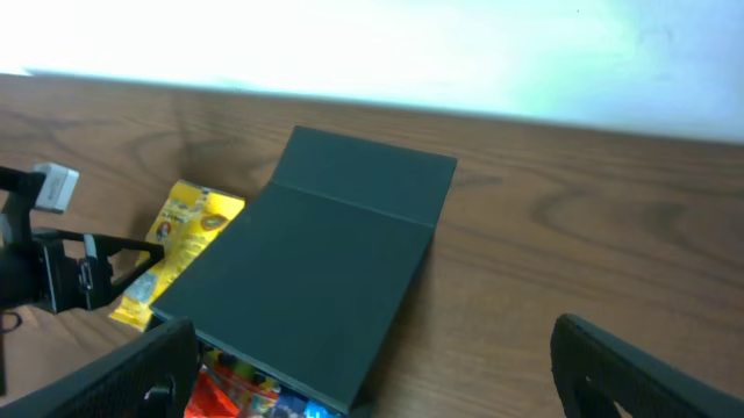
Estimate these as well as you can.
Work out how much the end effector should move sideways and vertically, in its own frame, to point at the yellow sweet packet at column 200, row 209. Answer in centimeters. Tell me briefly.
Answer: Move 19.4 cm to the left and 11.0 cm down.
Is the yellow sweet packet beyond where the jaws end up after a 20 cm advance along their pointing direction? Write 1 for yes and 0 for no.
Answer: 1
